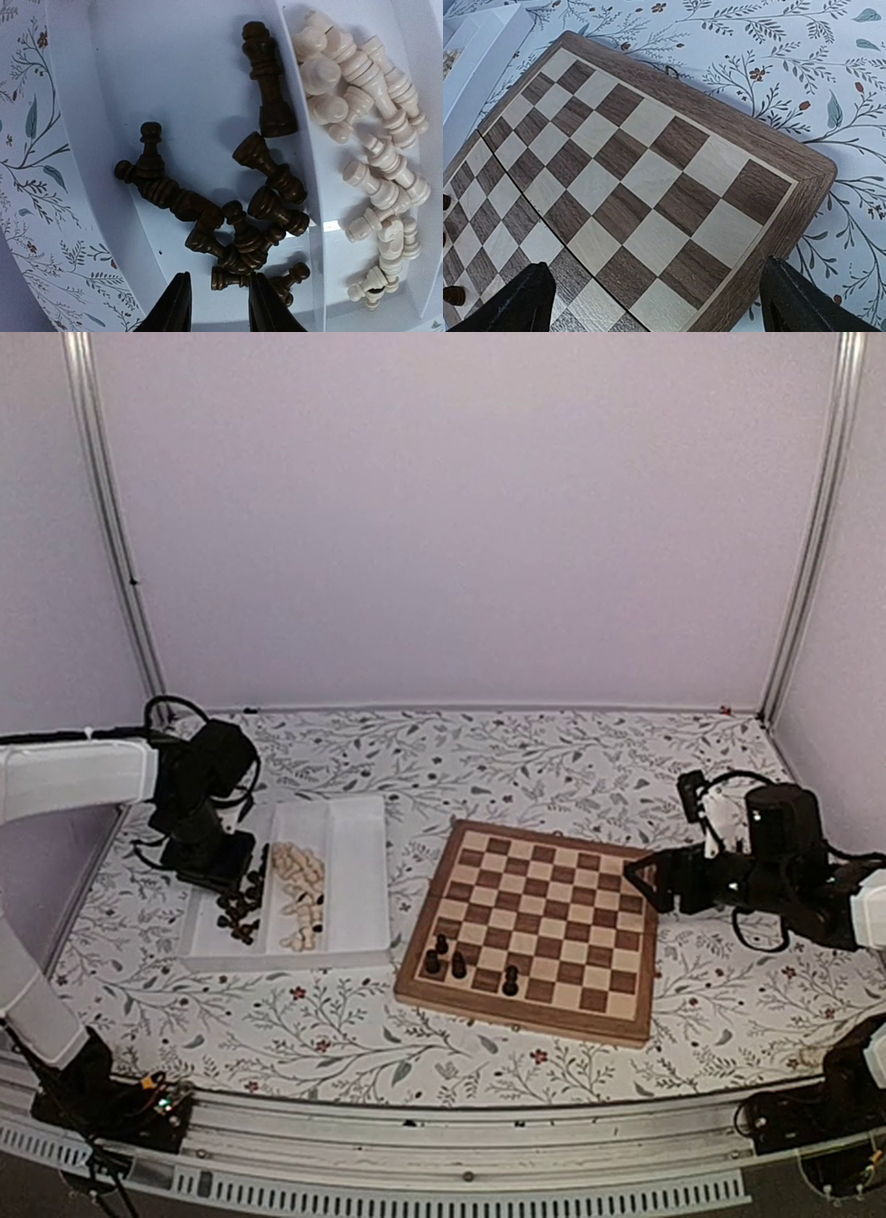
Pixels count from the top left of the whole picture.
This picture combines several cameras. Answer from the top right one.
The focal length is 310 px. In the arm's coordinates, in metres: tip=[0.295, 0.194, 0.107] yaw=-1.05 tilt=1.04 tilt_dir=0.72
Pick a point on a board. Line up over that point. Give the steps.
Board: at (632, 169)
Going straight down, the gripper lands at: (698, 285)
Gap right in the image ≈ -0.040 m
Gap up in the image ≈ 0.077 m
Image right, in the arm's axes = (cos(yaw), sin(yaw)) = (cos(-1.05), sin(-1.05)) = (0.498, -0.867)
Image up, in the arm's axes = (-sin(yaw), cos(yaw)) = (0.867, 0.498)
Move = gap right × image right + gap up × image up = -0.040 × (0.498, -0.867) + 0.077 × (0.867, 0.498) = (0.047, 0.073) m
Target = tip + move = (0.295, 0.194) + (0.047, 0.073) = (0.342, 0.267) m
Length of the move = √(0.047² + 0.073²) = 0.087 m
Already lined up (within 0.02 m)? 0.087 ≥ 0.02, so no
